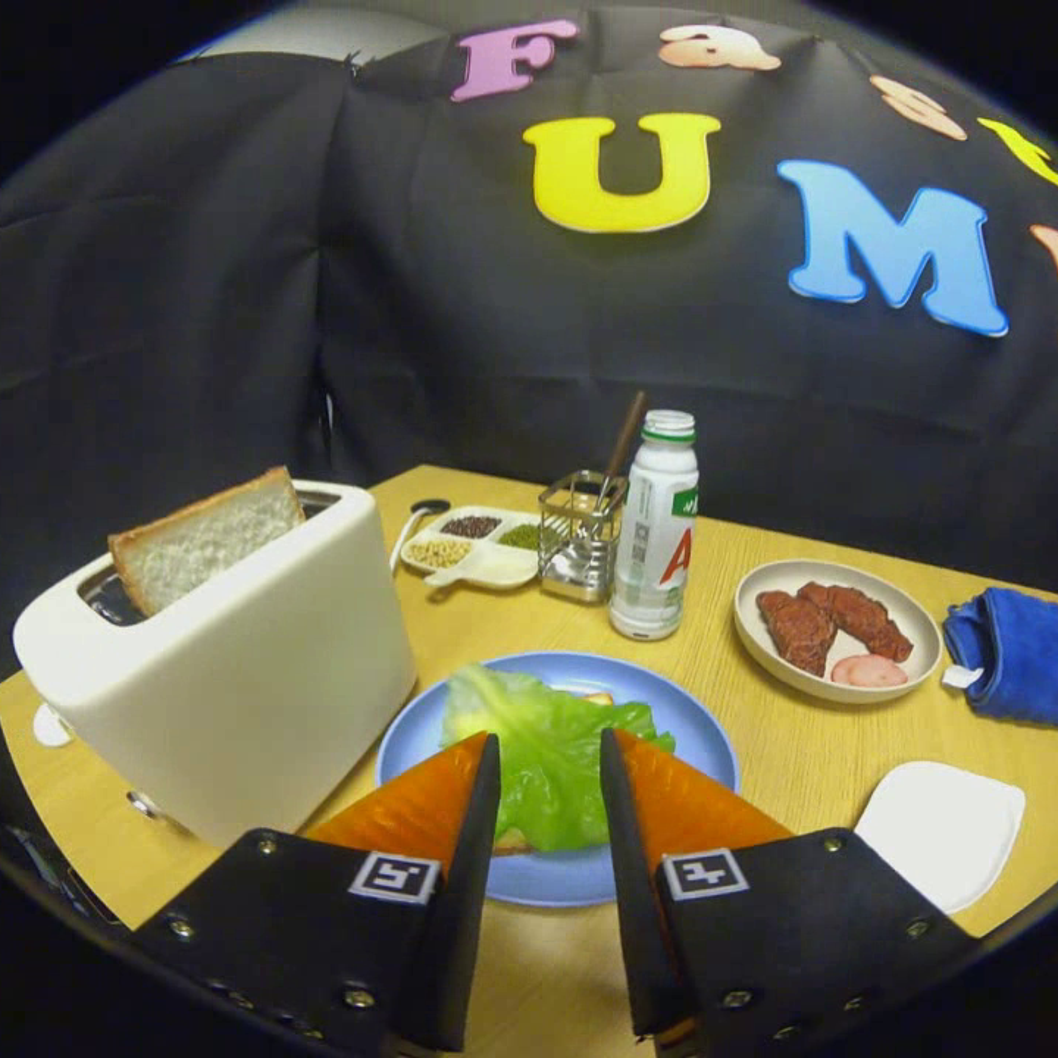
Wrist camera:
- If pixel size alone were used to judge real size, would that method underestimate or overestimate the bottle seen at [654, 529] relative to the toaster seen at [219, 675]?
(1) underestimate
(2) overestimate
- 1
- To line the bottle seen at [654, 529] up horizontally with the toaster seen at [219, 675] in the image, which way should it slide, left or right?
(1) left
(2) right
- 1
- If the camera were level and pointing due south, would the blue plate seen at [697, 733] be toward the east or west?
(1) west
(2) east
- 1
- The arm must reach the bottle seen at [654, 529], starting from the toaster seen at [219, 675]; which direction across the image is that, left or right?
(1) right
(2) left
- 1
